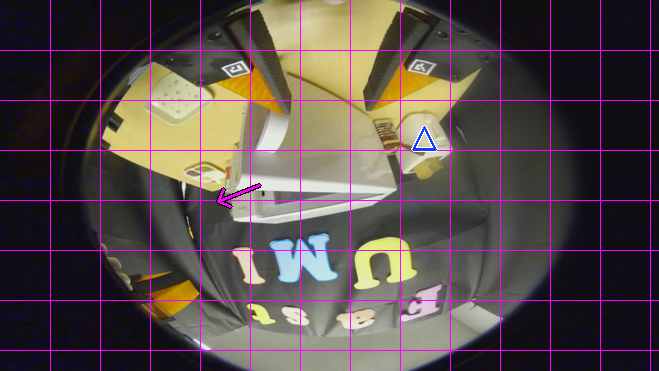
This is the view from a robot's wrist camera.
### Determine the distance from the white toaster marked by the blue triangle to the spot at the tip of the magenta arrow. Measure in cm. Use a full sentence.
The white toaster marked by the blue triangle and the spot at the tip of the magenta arrow sit about 120.9 centimeters from each other.

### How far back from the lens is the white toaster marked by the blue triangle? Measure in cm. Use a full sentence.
Along the camera's viewing axis, the white toaster marked by the blue triangle is 45.6 centimeters out.

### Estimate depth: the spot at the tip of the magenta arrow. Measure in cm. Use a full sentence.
The camera is separated from the spot at the tip of the magenta arrow by 93.1 centimeters.

